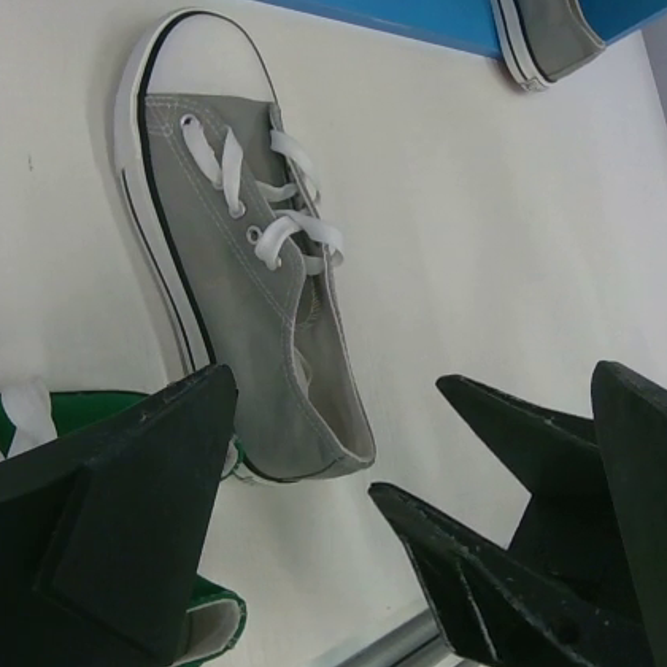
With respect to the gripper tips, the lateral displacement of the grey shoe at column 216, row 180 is 93 millimeters left.
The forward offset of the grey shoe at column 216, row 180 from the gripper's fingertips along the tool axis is 151 millimeters.
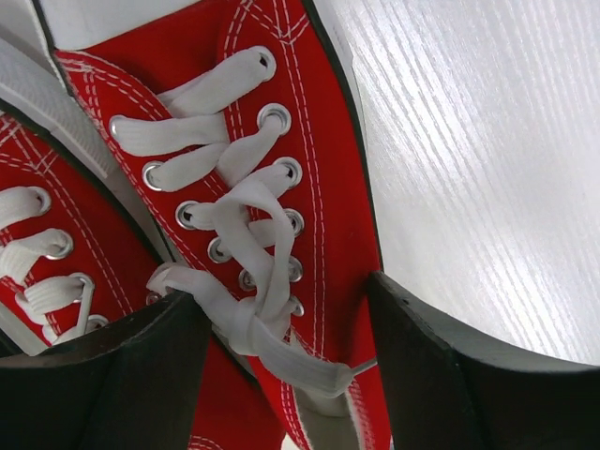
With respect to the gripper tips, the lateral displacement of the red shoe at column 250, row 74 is 10 millimeters left.
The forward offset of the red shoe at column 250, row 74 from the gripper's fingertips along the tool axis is 17 millimeters.
